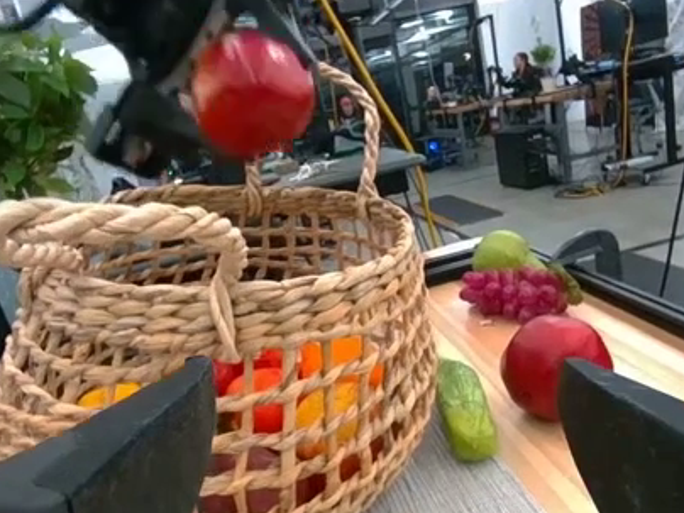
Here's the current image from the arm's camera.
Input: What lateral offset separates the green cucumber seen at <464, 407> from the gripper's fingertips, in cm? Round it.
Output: Close to 8 centimetres right.
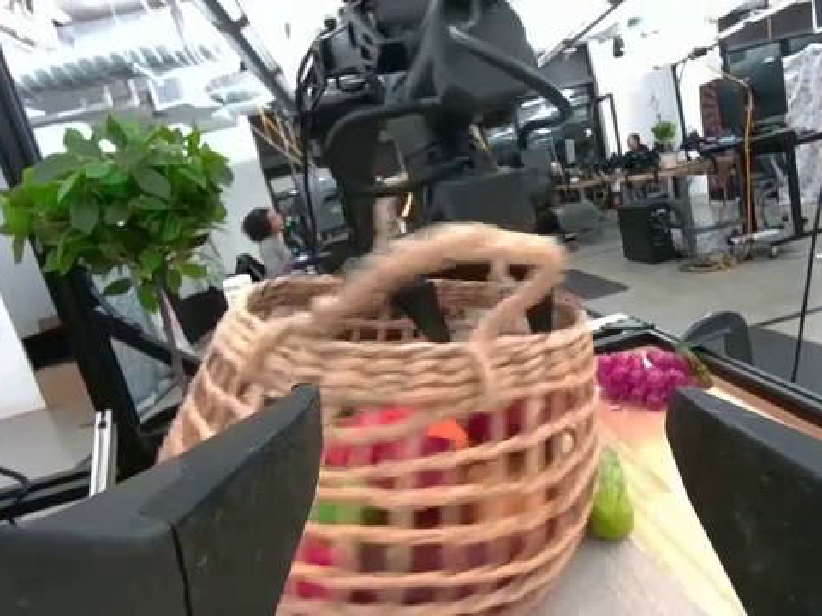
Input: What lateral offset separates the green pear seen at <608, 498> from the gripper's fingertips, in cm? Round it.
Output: Close to 10 centimetres right.
